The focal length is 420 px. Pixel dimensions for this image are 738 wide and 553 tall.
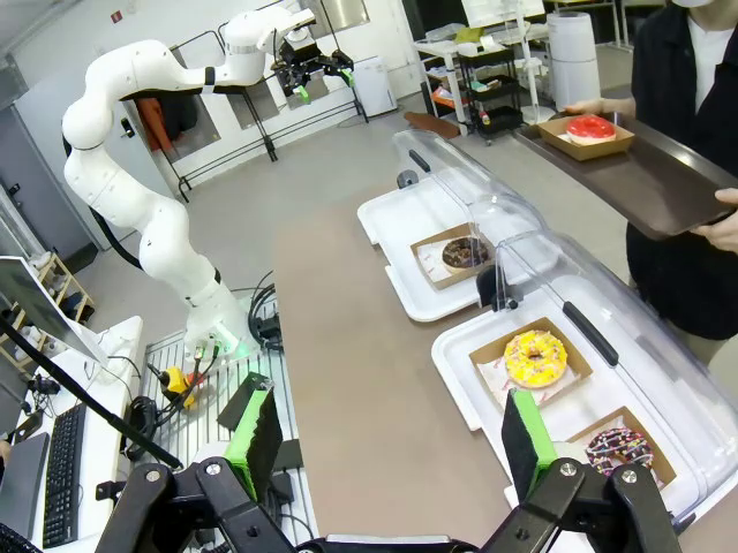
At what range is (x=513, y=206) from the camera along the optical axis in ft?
2.29

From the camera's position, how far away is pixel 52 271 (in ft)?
8.32

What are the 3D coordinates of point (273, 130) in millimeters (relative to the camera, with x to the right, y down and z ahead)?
(-941, -1508, 3832)

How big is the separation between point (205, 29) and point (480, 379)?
3.71 metres

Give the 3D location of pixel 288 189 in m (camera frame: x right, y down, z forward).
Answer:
(-0.632, -0.744, 3.152)

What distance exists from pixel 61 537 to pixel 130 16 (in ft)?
12.40

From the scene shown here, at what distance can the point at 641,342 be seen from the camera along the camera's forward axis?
0.54 meters

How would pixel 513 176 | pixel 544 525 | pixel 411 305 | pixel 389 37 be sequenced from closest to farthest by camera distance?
pixel 544 525 → pixel 411 305 → pixel 513 176 → pixel 389 37

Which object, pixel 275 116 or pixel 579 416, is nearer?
pixel 579 416

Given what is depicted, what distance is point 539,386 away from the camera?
1.832 feet

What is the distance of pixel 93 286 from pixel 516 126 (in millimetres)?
3716

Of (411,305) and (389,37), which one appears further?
(389,37)

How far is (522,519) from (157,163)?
4.33 m

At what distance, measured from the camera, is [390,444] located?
592 millimetres

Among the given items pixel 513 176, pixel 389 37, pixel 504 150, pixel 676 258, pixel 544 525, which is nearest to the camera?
pixel 544 525

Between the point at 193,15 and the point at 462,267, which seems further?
the point at 193,15

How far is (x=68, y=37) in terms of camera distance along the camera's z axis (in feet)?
8.29

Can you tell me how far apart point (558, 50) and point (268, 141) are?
269.6 cm

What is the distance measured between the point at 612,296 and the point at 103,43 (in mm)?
4041

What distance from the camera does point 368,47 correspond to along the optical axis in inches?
139.75

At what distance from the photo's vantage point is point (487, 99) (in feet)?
9.21

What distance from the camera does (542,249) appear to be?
686 mm

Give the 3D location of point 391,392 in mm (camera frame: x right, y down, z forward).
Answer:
(33, 170, 658)
